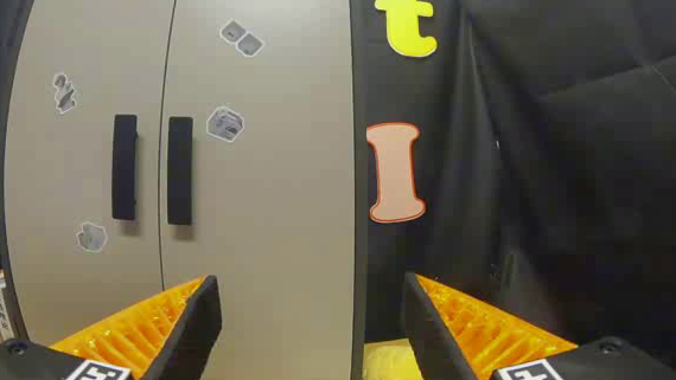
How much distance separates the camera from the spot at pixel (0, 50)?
approximately 30.9 in
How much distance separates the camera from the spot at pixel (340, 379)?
approximately 19.7 in
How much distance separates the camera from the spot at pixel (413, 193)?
approximately 41.9 in
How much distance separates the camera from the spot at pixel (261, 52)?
approximately 17.8 in
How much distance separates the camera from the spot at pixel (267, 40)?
approximately 17.8 in
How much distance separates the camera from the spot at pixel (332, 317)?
approximately 19.2 in
